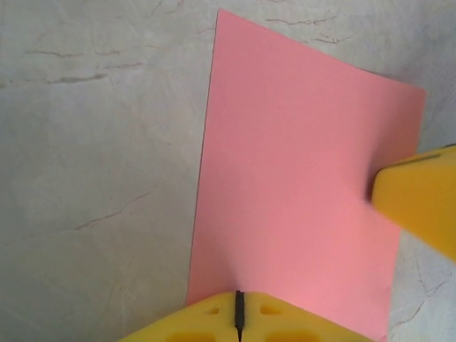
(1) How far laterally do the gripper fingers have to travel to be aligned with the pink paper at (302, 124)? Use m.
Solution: 0.018 m right
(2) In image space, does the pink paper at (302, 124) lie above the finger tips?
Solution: yes
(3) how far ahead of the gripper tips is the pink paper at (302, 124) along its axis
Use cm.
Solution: 2.7 cm
